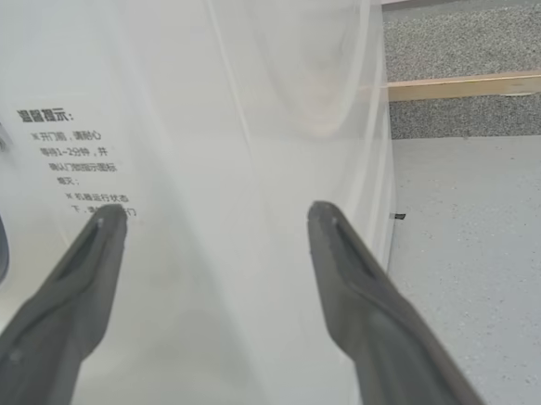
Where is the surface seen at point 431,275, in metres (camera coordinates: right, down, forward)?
(0.207, 0.093, 0.634)

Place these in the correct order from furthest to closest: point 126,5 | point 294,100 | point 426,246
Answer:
point 426,246, point 294,100, point 126,5

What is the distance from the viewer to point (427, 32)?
87.2cm

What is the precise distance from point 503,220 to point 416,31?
40.8 centimetres

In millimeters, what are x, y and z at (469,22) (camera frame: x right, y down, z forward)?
(372, -339, 867)

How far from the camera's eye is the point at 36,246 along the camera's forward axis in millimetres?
247

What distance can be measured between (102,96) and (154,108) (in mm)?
16

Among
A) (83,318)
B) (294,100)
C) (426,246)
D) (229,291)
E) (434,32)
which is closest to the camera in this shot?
(83,318)

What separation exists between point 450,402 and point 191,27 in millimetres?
122

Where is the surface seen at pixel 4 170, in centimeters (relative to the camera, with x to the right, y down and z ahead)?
(-12.6, -1.4, 20.2)

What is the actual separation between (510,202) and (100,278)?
71.8cm

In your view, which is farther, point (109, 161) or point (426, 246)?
point (426, 246)

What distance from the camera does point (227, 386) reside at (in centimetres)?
24.6

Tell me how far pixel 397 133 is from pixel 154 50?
0.750 m

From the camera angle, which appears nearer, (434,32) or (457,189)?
(457,189)

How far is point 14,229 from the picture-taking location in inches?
9.52

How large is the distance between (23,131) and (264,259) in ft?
0.400

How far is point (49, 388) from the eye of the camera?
67 mm

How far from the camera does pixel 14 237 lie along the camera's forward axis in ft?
0.816

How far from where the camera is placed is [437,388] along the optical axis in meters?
0.070

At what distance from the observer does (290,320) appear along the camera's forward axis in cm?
26.4

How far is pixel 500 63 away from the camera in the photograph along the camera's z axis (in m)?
0.759
